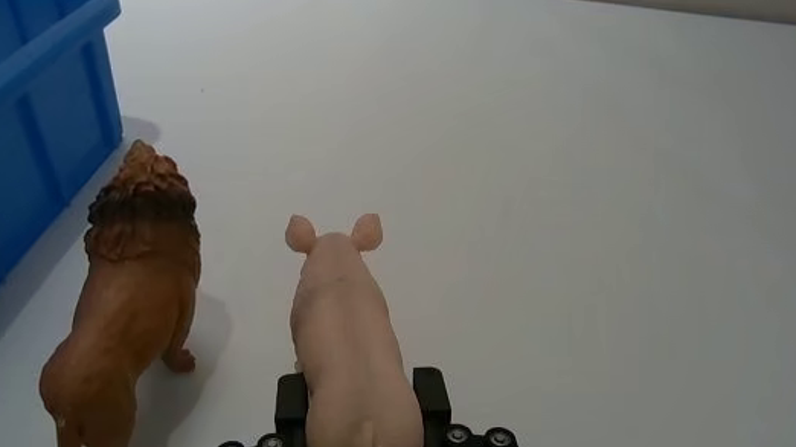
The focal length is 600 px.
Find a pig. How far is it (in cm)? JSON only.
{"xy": [343, 331], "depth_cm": 16.4}
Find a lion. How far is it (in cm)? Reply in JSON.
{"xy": [141, 315], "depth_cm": 16.4}
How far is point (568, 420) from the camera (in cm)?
20.0
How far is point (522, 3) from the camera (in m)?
0.467
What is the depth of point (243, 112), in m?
0.332
